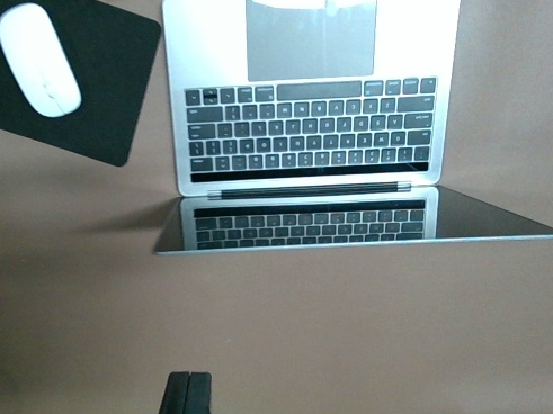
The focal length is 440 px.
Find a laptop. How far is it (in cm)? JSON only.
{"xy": [310, 92], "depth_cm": 47.0}
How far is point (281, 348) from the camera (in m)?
0.58
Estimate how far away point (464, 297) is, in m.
0.55
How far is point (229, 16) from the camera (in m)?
0.45
